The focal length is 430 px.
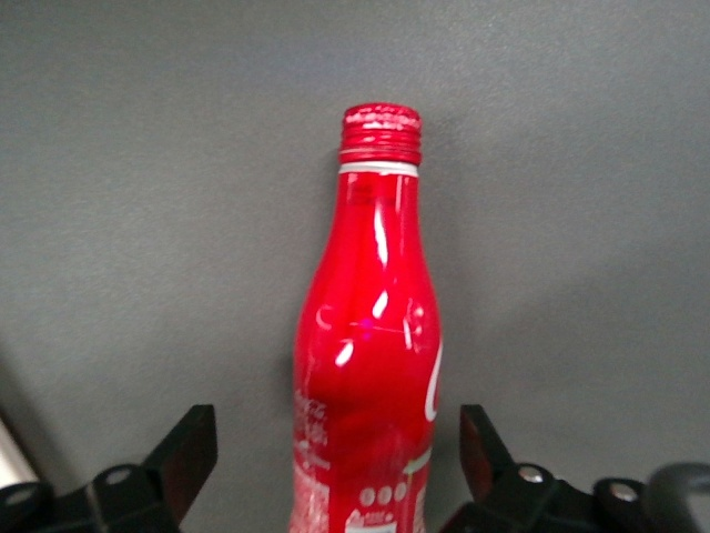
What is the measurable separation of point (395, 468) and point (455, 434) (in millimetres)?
58

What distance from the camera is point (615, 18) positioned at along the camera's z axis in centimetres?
16.9

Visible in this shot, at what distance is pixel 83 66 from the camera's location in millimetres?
168

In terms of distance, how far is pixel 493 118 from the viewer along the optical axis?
172mm

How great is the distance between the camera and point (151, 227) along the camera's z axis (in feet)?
0.570

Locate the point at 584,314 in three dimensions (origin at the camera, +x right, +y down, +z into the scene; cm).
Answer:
(9.4, 2.0, 17.9)

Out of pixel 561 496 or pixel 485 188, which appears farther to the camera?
pixel 485 188

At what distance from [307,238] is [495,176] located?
0.080 m

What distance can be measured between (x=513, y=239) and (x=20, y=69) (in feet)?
0.684

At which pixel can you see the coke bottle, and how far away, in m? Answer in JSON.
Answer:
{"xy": [372, 366], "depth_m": 0.128}

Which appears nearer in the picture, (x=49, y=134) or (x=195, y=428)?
(x=195, y=428)

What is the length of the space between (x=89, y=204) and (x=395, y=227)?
0.418 feet

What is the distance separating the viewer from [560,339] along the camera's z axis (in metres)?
0.180

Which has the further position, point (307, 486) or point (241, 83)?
point (241, 83)

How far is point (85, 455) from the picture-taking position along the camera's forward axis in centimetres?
18.2

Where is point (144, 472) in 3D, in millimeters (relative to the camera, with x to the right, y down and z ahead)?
(-52, 50, 102)

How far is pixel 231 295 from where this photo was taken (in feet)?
0.579

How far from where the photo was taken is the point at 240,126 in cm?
17.1
